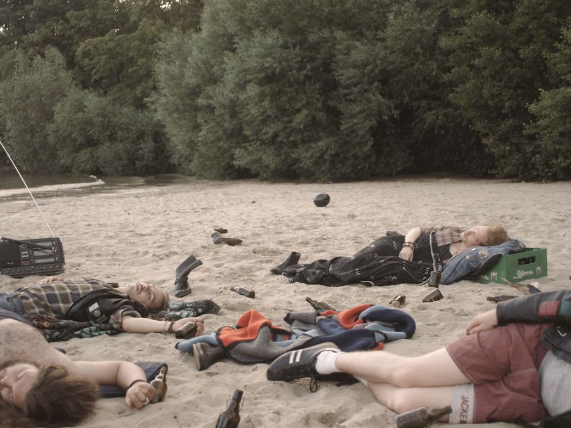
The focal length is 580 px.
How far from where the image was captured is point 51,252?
19.3 ft

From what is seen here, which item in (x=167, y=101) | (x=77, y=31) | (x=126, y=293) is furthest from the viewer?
(x=77, y=31)

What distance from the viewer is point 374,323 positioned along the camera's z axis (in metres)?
3.77

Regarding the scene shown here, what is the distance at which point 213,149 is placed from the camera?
2127cm

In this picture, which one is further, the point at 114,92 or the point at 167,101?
the point at 114,92

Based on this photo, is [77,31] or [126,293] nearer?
[126,293]

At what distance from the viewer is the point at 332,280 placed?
5.33 metres

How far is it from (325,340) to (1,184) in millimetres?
22927

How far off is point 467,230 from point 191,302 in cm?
276

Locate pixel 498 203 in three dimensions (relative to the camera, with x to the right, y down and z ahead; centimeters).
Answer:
(376, -19, 1038)

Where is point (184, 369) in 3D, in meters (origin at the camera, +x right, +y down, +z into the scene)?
(-0.60, 0.92, 3.42)

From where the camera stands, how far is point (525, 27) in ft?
50.2

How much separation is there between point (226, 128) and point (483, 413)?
1843cm

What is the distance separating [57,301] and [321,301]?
199 cm

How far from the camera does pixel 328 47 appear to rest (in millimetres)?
18117

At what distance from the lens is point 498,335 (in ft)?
8.33

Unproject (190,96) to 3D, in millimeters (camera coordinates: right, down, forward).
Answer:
(-3568, -4413, 21885)

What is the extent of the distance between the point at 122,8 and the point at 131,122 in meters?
11.7

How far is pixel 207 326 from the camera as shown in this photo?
4.26m

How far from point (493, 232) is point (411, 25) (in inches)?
507

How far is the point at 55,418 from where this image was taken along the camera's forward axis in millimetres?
2584

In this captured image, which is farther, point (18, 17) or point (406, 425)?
point (18, 17)

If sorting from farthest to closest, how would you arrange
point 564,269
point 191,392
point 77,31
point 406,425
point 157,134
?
point 77,31 > point 157,134 > point 564,269 > point 191,392 > point 406,425
